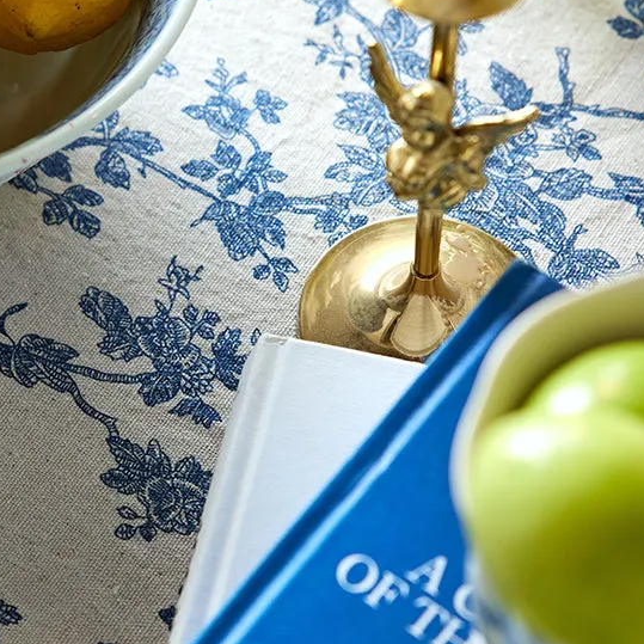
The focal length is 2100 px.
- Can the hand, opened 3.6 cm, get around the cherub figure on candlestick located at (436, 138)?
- no
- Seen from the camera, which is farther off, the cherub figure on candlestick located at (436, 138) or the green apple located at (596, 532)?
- The cherub figure on candlestick, by depth.
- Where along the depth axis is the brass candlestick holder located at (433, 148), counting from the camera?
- Maybe 62.1 cm.
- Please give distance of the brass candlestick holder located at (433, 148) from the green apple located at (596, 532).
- 19.1 cm
